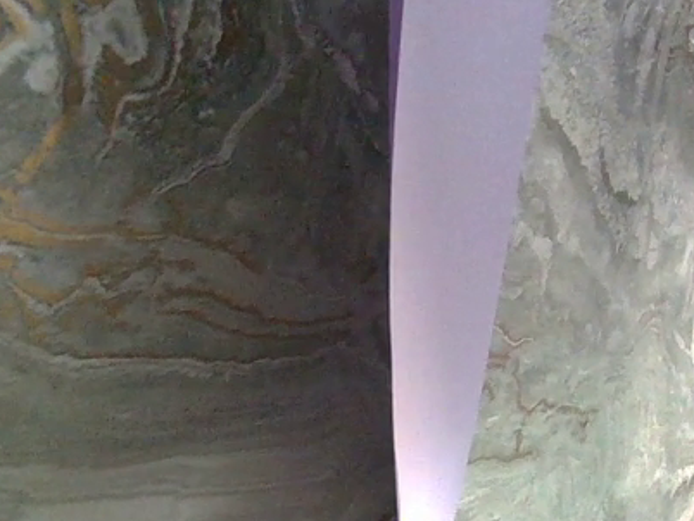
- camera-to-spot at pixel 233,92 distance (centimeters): 10.2
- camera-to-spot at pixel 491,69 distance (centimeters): 14.4
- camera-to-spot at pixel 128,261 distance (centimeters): 9.5
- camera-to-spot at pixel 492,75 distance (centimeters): 14.5
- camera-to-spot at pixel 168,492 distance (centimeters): 10.6
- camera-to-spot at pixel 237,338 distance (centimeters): 11.1
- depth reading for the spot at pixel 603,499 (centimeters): 27.2
